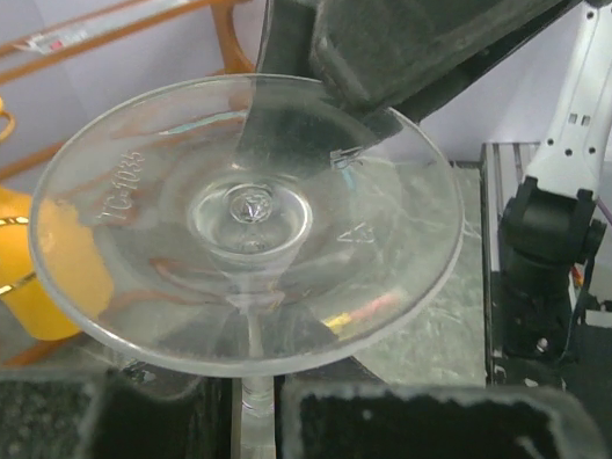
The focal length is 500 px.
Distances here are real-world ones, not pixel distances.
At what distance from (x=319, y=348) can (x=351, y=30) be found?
4.2 cm

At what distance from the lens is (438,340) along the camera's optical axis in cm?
54.2

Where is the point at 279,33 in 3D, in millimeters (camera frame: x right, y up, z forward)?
(-6, 46, 117)

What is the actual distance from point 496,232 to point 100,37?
1.707 feet

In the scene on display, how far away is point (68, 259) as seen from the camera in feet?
0.233

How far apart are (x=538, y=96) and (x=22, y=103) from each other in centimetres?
79.2

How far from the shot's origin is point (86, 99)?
89.4cm

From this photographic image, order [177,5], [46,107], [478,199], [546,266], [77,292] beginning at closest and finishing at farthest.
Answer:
[77,292] < [546,266] < [177,5] < [478,199] < [46,107]

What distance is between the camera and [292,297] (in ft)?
0.225

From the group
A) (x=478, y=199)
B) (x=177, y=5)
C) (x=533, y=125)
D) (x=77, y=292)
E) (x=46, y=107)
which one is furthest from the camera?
(x=46, y=107)

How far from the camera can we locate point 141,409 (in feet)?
0.120

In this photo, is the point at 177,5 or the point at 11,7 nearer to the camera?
the point at 177,5

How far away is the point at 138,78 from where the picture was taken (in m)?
0.831

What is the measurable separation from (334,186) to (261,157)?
1.6 centimetres

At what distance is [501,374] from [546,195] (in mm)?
181

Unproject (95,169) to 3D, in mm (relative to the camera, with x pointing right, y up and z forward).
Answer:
(-36, 10, 83)

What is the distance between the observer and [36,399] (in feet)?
0.106

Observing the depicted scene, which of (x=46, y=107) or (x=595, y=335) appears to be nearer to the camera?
(x=595, y=335)

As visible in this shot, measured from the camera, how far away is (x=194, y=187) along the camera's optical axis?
0.087m

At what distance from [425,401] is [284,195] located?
0.192 feet

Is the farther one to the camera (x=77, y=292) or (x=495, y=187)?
(x=495, y=187)

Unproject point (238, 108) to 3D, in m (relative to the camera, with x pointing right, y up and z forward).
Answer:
(-0.013, 0.024, 0.098)

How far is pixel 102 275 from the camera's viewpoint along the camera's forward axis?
70 millimetres
